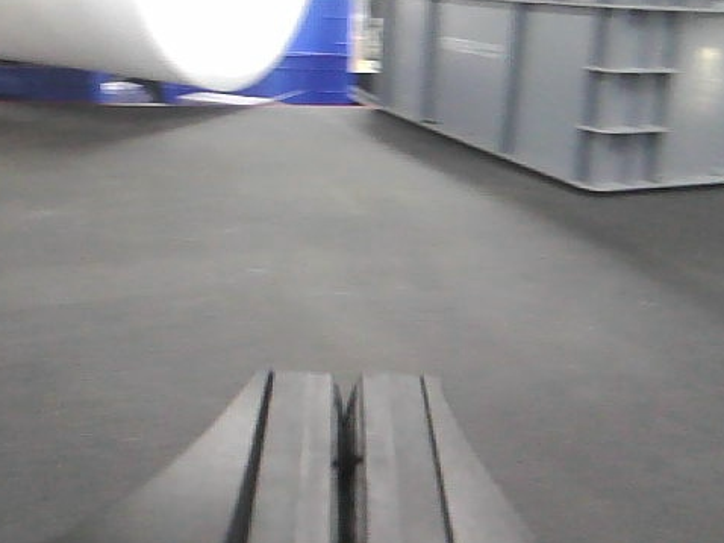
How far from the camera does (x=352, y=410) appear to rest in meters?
0.101

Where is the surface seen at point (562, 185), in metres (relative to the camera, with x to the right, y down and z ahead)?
(0.230, -0.098, 0.872)

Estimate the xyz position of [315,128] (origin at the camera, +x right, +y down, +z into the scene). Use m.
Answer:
(-0.068, -0.212, 1.102)

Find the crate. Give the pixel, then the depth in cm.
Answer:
(620, 56), 79.1 cm

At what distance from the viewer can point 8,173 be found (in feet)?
2.586

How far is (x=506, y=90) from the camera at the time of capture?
93.1 cm

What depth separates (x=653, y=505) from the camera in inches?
13.71

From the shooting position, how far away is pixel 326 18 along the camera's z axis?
1.448 metres

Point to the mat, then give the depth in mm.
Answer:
(91, 282), 533 mm

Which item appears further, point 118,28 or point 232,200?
point 118,28

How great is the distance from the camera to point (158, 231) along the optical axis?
0.648 m

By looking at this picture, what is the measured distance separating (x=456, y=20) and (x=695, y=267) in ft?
1.728

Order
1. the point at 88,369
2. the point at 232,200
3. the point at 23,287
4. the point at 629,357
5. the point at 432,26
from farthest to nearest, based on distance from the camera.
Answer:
the point at 432,26 > the point at 232,200 > the point at 23,287 > the point at 629,357 > the point at 88,369

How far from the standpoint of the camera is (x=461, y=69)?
1.024 meters

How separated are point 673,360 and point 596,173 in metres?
0.385

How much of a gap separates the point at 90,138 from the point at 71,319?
54.8 centimetres

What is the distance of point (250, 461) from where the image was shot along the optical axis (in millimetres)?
86

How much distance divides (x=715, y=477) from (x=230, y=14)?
0.929 metres

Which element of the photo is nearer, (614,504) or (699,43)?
(614,504)
